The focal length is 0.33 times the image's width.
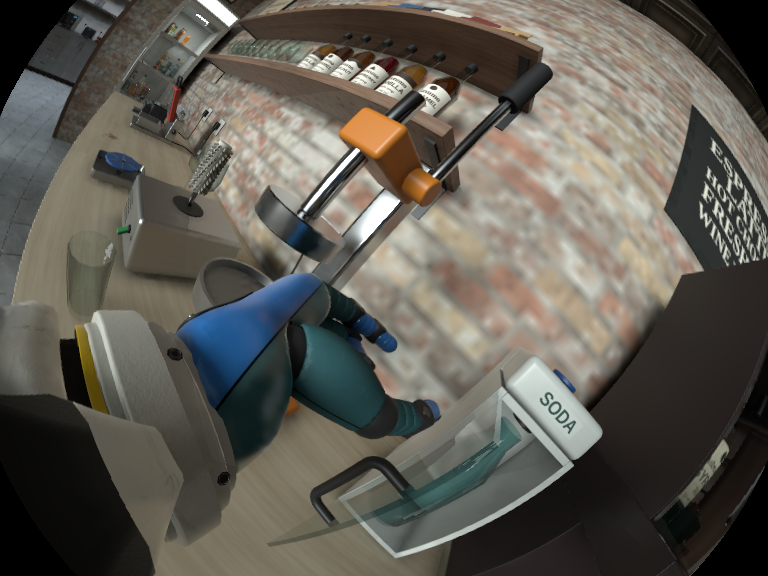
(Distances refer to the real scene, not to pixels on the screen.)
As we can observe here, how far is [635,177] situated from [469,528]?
824mm

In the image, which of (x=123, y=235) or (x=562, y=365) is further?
(x=562, y=365)

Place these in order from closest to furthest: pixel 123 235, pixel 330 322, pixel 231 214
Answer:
pixel 330 322 < pixel 123 235 < pixel 231 214

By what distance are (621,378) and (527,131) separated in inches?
23.46

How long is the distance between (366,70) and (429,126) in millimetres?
352

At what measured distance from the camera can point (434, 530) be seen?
0.242 meters

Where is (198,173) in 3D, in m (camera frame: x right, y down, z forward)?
(-0.359, -0.222, 0.364)

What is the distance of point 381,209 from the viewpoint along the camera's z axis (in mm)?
294

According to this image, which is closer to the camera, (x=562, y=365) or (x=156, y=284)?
(x=156, y=284)

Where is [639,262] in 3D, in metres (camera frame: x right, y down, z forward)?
(0.607, -0.061, 0.381)

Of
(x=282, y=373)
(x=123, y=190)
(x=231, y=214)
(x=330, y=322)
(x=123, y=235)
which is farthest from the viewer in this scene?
(x=231, y=214)

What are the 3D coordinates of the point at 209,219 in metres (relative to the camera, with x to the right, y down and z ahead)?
(-0.365, -0.143, 0.430)

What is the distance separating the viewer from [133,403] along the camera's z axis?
0.081 ft

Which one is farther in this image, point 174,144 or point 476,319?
point 174,144

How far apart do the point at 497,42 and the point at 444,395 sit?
0.809m

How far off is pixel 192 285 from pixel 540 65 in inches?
26.63

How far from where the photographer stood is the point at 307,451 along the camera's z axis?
32.8 cm

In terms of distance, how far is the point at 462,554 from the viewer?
234mm

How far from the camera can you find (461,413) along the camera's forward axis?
0.930 ft

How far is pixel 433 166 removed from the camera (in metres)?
0.465

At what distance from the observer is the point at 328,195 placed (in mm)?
202

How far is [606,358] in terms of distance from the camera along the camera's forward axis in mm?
402

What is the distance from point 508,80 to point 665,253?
589 mm
